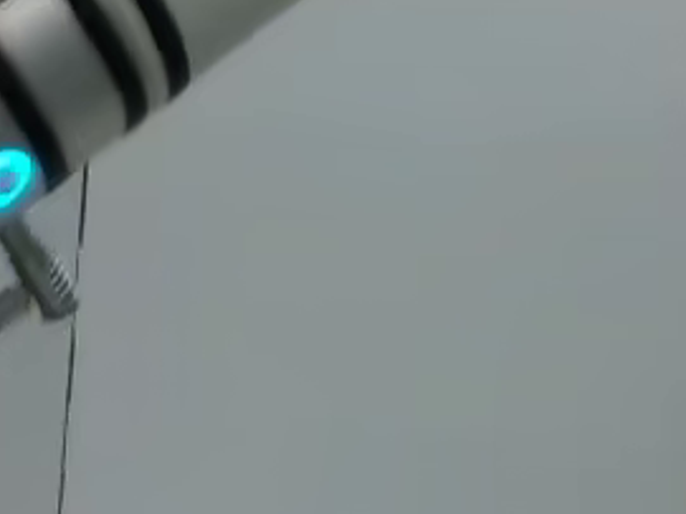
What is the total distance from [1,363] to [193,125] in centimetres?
19.1

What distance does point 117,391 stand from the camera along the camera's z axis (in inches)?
36.82

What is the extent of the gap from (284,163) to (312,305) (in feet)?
0.285

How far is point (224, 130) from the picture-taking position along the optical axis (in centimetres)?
93.7

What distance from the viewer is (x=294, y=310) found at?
3.000 feet

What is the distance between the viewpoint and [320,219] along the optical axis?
3.007 feet

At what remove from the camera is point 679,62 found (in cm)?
88.0

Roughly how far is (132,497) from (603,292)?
304mm

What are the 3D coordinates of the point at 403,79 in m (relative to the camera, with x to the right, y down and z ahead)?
(0.035, -0.103, 0.914)

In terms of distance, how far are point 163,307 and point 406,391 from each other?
0.159 meters

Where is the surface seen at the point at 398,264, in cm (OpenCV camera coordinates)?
(3.2, 0.5, 90.3)

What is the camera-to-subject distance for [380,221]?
0.908 m

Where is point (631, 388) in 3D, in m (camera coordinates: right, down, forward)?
(0.159, 0.073, 0.865)

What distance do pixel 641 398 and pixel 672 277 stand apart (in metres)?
0.069

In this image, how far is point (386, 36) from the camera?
91.9 centimetres

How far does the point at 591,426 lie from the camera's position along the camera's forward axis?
0.867 m

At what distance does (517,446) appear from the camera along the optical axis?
0.875 meters

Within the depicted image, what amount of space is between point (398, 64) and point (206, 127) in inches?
4.80
